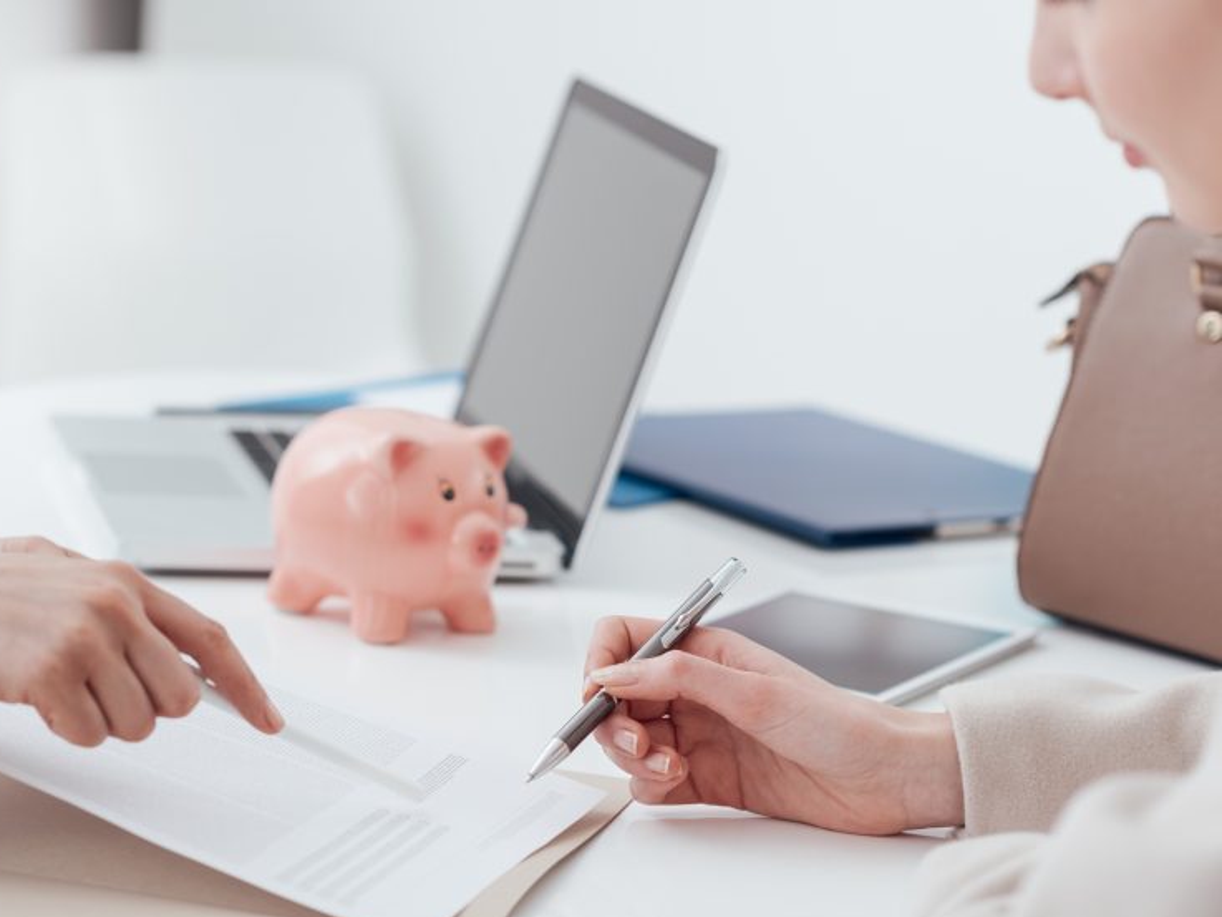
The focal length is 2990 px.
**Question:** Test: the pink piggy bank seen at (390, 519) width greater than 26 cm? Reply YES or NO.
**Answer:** NO.

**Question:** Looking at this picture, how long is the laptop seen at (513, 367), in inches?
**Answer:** 14.3 in.

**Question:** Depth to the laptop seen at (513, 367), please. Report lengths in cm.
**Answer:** 167.2 cm.

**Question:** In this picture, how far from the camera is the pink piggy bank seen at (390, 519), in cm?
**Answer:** 136.5 cm.

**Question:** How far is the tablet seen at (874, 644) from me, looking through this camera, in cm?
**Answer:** 140.8 cm.

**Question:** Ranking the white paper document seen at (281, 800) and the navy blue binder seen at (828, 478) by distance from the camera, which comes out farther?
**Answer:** The navy blue binder.

